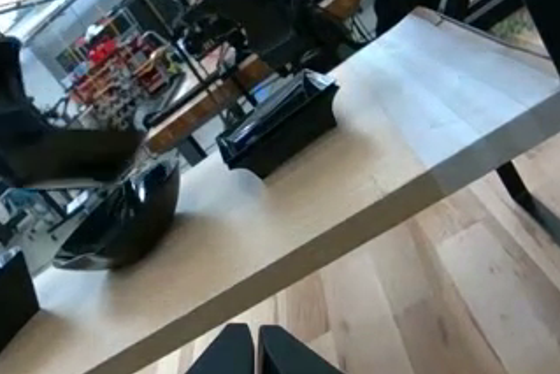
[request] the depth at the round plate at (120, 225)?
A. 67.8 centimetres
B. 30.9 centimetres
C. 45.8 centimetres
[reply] B
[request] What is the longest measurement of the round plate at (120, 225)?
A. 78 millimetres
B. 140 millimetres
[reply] A
